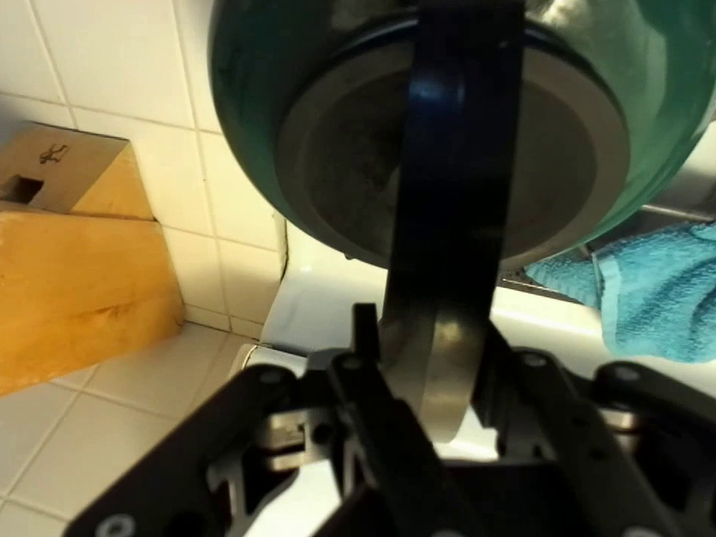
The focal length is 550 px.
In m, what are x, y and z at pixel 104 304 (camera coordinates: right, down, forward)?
(-0.209, 0.030, 0.437)

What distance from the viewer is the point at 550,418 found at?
0.331 ft

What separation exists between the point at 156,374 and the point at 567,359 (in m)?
0.391

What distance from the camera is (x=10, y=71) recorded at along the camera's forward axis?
0.416m

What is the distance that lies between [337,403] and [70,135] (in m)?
0.420

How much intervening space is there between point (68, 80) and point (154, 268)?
178 millimetres

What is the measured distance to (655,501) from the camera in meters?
0.079

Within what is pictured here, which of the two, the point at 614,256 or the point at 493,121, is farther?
the point at 614,256

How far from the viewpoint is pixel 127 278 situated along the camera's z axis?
1.521 ft

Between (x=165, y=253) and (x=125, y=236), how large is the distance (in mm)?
74

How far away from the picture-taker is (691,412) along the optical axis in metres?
0.111

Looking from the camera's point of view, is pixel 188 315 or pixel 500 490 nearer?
pixel 500 490

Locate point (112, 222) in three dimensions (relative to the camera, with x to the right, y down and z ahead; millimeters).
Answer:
(-196, -37, 424)

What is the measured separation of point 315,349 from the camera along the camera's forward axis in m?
0.468

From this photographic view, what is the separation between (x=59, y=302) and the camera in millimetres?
381

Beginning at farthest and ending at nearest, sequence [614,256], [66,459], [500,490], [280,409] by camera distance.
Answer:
[66,459] > [614,256] > [280,409] > [500,490]

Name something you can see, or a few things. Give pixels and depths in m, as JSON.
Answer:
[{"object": "blue cloth", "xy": [695, 291], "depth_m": 0.371}, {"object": "wooden knife block", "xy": [76, 298], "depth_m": 0.400}]

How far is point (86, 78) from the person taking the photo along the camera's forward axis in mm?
403
